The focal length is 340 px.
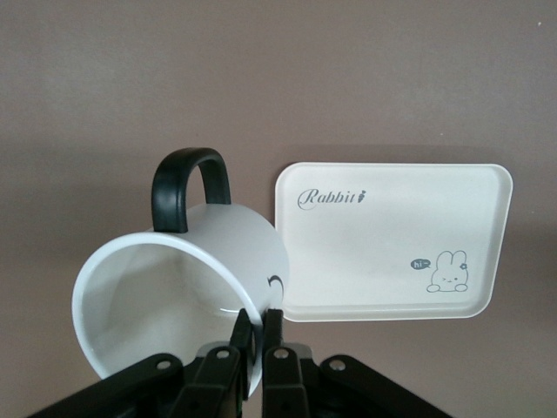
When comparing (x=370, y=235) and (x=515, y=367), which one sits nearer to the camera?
(x=370, y=235)

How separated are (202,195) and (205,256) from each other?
297mm

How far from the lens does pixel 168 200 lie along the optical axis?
5.44 inches

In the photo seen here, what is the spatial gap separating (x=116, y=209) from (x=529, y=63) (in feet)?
1.761

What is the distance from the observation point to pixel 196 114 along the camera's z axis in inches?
15.71

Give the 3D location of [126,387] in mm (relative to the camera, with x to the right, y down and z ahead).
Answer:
(-46, 52, 99)

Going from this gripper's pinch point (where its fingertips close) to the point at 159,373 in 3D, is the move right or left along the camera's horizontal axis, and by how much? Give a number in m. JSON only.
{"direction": "left", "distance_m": 0.028}

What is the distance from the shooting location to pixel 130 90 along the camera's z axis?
388mm

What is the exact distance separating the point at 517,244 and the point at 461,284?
0.093 m

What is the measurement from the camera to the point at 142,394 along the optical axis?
99 millimetres

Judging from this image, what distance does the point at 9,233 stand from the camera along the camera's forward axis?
42.5 cm

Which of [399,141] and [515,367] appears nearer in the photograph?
[399,141]

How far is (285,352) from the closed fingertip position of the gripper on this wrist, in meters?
0.049

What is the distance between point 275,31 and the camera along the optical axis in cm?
38.0

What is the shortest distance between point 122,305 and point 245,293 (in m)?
0.083

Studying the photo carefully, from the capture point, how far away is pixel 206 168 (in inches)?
6.94

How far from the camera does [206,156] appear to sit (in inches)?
6.37

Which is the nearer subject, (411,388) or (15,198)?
(15,198)

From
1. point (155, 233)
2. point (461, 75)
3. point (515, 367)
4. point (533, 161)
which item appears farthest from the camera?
point (515, 367)

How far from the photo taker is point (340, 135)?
0.414 m

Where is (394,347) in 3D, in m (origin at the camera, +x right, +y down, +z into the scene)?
(0.168, 0.199, 0.498)

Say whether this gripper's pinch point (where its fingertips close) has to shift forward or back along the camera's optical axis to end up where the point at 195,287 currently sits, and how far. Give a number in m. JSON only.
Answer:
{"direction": "forward", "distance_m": 0.057}

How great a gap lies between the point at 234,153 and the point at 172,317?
248mm

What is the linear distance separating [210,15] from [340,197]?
260 millimetres

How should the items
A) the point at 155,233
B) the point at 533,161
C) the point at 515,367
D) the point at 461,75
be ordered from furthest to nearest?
the point at 515,367 → the point at 533,161 → the point at 461,75 → the point at 155,233

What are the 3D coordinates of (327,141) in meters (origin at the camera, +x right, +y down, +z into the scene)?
(0.057, -0.087, 0.415)

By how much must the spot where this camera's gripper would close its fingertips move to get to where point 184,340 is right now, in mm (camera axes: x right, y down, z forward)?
(-48, 15, 38)
